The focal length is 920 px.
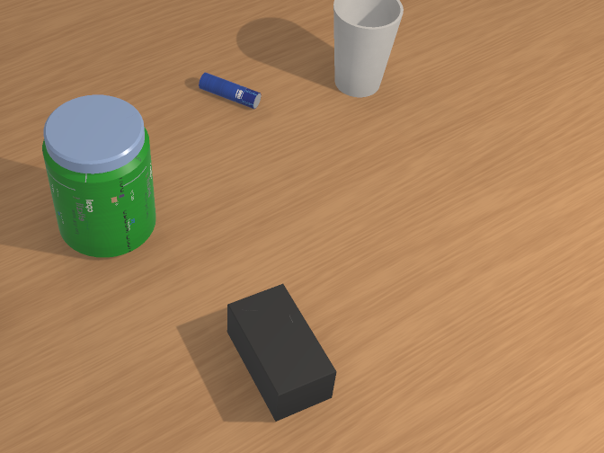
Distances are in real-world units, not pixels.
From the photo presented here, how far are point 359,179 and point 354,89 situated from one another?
0.119 metres

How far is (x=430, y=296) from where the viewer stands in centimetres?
82.3

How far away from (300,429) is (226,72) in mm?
431

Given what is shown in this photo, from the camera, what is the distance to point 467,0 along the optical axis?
3.639 feet

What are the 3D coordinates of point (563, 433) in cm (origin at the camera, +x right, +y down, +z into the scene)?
(21.0, 16.6, 74.4)

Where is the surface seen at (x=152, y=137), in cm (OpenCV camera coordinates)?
(-15.1, -9.0, 92.7)

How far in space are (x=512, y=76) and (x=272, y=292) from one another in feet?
1.406

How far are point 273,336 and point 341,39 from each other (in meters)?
0.345

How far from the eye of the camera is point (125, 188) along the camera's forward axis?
76.2 cm

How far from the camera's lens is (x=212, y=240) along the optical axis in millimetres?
847

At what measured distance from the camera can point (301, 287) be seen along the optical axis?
2.688 feet

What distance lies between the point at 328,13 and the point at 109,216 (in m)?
0.429

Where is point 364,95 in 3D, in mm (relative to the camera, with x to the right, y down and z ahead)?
(67, -140, 984)

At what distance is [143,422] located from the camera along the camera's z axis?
72.4cm

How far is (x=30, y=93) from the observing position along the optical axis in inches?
37.64

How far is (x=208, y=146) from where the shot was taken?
923mm

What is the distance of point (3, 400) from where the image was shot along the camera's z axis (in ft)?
2.388

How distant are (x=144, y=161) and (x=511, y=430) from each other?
37.2 centimetres
